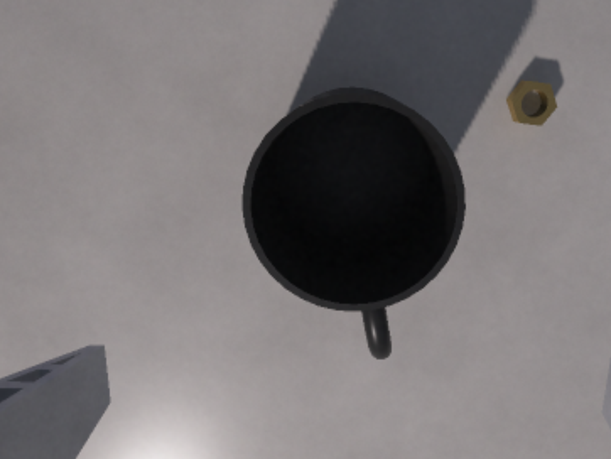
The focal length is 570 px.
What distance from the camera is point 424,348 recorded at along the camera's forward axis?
30.7cm

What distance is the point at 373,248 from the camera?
0.917 ft

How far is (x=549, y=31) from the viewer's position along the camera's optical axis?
0.26 m

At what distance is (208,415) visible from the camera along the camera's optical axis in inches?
12.84

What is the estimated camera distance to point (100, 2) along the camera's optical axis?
0.897ft

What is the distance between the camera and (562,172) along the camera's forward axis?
276mm

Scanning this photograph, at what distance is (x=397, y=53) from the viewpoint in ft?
0.88

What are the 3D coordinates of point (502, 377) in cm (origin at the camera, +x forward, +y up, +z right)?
(30.8, -8.3, 11.0)

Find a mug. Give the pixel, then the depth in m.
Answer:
[355,205], 0.285 m

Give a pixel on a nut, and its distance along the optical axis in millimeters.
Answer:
(544,108), 262 millimeters

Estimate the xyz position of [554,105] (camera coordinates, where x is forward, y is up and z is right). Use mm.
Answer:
(259, 58, 116)

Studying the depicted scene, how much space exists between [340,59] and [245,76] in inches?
1.77

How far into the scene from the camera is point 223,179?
0.952 ft
